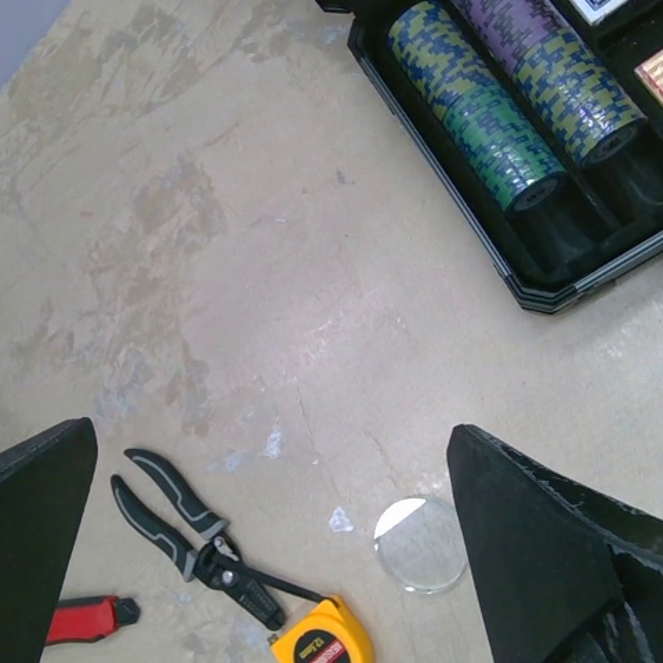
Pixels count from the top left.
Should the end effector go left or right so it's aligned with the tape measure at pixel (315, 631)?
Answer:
right
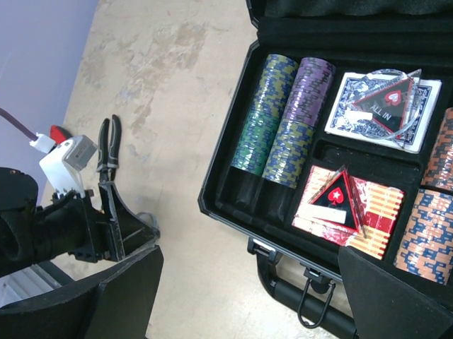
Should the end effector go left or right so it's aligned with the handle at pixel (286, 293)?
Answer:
right
